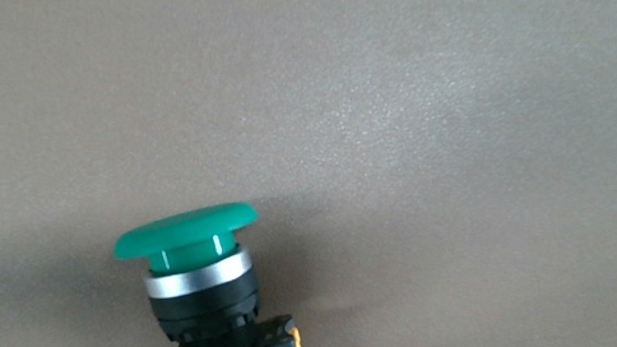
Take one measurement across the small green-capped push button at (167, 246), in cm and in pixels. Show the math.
Physical size ~ 3.2 cm
Endpoints: (120, 259), (241, 227)
Size in the image = sqrt((241 - 120)**2 + (259 - 227)**2) = 125 px
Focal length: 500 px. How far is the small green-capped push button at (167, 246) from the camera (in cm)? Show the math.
Depth = focal length * physical size / size in the image = 500 * 3.2 / 125 = 12.8 cm
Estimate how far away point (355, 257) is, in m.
0.149
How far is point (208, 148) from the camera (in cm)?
14.6
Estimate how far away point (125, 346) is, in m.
0.152
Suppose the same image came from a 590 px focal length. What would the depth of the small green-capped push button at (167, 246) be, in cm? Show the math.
Depth = focal length * physical size / size in the image = 590 * 3.2 / 125 = 15.1 cm
